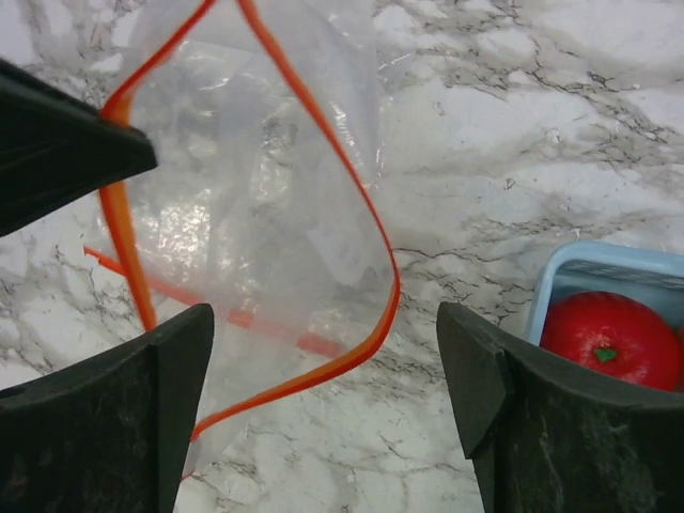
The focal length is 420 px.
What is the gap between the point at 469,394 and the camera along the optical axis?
11.6cm

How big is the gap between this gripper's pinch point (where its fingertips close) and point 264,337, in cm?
23.1

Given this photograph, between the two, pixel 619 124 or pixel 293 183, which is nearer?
pixel 619 124

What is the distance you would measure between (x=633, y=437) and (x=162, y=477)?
0.103 m

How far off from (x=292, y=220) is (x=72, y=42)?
1.026ft

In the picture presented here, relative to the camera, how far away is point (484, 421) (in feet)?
0.341

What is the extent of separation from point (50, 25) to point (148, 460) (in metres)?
0.520

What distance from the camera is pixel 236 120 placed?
1.228ft

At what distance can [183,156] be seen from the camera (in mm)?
390

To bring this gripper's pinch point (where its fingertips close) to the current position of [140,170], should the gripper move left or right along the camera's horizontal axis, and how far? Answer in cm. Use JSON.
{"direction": "left", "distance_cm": 8.6}

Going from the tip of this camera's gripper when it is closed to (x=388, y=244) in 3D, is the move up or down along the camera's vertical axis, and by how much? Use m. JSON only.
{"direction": "up", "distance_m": 0.030}

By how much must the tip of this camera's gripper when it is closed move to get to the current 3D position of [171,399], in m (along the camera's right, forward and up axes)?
(-0.039, -0.038, -0.019)

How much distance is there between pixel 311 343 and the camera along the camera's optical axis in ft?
1.160

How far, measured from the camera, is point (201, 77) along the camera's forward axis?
385 millimetres

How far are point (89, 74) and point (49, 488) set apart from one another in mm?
471

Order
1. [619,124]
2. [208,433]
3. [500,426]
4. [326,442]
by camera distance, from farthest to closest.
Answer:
[208,433] → [326,442] → [619,124] → [500,426]

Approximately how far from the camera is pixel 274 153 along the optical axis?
36.4cm

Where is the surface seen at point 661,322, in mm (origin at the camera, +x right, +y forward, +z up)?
(179, 235, -36)

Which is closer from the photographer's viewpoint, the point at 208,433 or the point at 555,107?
the point at 555,107

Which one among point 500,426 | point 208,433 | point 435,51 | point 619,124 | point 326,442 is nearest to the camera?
point 500,426

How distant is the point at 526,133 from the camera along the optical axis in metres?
0.307

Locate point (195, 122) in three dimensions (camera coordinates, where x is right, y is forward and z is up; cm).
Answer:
(-13.8, 38.7, 12.6)

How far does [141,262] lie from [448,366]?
1.154 feet

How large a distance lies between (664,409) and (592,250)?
199 millimetres

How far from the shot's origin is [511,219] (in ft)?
1.015

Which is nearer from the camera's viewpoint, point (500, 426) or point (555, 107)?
point (500, 426)

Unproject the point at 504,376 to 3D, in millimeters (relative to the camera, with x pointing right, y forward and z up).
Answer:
(35, 91, -26)
